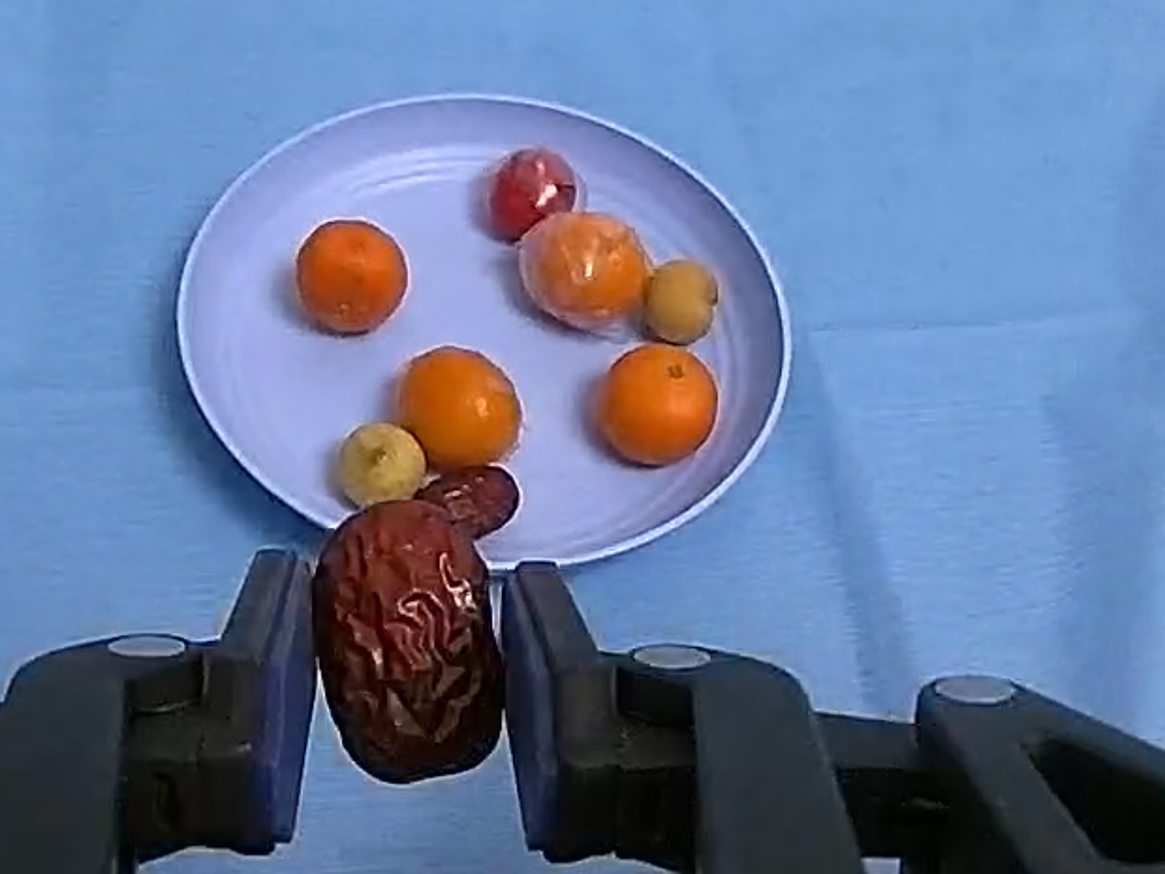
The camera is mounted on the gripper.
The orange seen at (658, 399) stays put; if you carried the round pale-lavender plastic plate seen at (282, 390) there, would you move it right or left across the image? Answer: right
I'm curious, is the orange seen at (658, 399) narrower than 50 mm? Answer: yes
